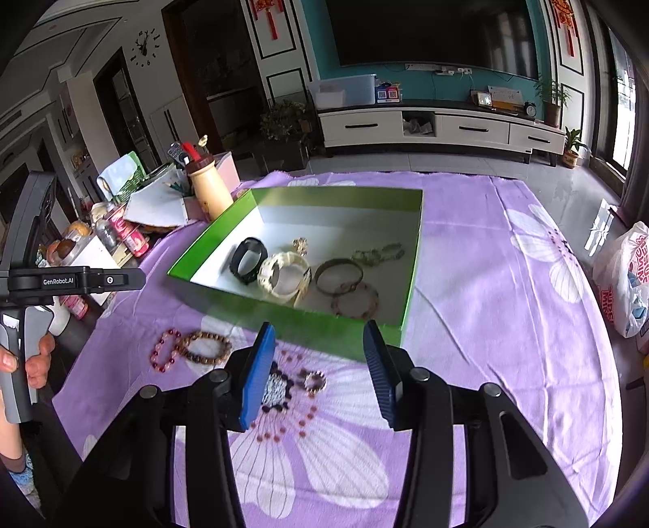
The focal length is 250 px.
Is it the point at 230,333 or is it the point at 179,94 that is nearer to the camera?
the point at 230,333

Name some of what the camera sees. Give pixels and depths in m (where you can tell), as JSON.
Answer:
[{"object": "cream watch", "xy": [283, 276], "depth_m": 0.330}, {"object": "brown cap", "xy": [199, 164], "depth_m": 0.410}, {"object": "small ring", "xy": [314, 382]}, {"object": "square dark brooch", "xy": [278, 390], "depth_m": 0.219}, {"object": "gold trinket", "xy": [300, 244], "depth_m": 0.348}, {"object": "black watch", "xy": [247, 260], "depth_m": 0.373}]

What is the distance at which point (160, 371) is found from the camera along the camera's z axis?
9.78 inches

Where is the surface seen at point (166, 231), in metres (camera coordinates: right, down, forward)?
(-0.370, -0.080, 0.515)

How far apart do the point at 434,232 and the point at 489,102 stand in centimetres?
193.0

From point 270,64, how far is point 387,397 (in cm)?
234.6

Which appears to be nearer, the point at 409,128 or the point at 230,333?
the point at 230,333

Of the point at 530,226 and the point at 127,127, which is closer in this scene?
the point at 530,226

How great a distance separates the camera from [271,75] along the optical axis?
1.66 metres

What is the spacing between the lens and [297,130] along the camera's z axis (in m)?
1.82

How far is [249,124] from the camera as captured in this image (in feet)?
10.21

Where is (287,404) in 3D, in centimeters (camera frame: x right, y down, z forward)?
(-3.1, 13.1, 20.6)

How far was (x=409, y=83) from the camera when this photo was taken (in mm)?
1493

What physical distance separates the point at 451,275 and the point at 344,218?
0.578 ft

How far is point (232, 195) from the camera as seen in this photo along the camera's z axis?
58.6 cm

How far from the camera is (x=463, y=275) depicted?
0.889 ft

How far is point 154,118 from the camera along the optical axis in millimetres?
2104

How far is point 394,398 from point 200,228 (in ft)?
1.70
